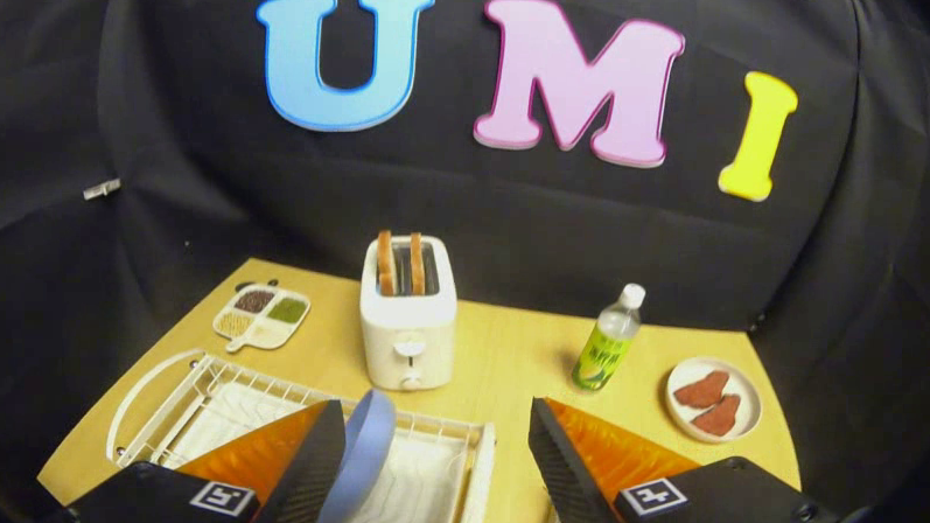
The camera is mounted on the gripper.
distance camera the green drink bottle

roughly 445mm

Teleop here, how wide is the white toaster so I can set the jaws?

roughly 110mm

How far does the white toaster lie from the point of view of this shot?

roughly 428mm

